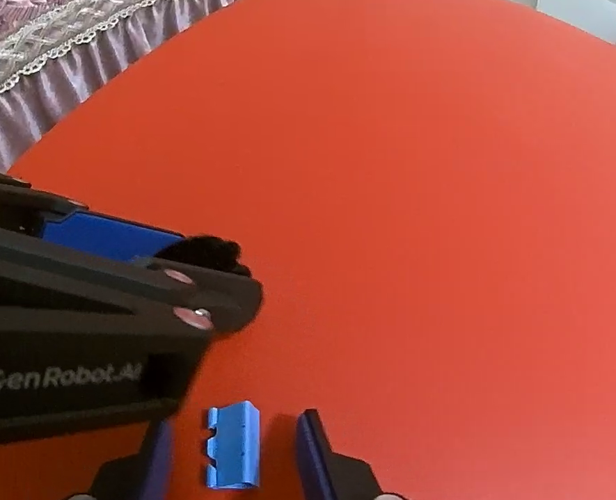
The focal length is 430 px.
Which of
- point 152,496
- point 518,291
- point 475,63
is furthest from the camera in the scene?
point 475,63

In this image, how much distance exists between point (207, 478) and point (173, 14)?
45.7 cm

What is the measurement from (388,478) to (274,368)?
0.171ft

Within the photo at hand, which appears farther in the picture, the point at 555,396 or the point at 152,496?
the point at 555,396

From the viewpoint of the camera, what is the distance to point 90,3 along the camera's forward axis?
307 mm

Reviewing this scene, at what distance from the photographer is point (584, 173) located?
0.708 ft

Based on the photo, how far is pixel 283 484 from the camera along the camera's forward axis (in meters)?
0.114

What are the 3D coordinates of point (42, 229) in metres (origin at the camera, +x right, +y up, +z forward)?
(-0.080, 0.009, 0.114)

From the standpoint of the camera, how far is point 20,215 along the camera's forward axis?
111 mm

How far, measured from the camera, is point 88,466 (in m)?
0.113

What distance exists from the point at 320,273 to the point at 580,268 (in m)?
0.122

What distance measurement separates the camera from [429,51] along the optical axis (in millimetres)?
305

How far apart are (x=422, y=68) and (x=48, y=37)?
30.0 cm

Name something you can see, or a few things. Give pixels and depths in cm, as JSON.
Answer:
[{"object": "dark tuft", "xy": [206, 253], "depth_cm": 14.0}]

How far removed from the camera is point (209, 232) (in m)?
0.179

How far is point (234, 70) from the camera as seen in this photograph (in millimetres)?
279

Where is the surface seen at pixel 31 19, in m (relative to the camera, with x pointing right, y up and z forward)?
(-0.211, 0.205, 0.263)

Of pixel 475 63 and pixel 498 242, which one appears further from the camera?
pixel 475 63
